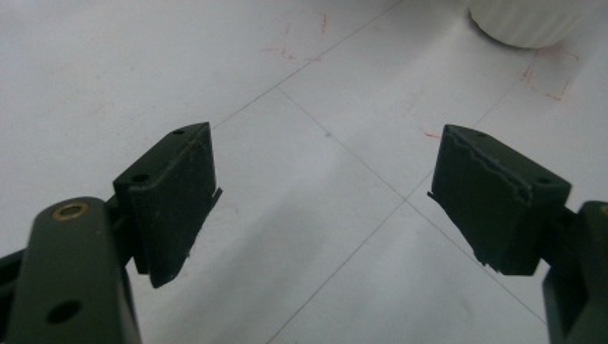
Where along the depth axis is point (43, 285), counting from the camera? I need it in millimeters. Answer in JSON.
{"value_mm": 52}

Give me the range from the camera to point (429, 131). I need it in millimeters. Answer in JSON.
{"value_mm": 166}

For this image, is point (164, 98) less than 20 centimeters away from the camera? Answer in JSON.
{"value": true}

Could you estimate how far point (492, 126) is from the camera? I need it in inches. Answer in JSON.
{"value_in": 6.6}

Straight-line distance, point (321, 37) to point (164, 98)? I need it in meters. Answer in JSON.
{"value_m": 0.101}

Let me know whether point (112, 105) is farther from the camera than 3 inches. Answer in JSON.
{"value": true}

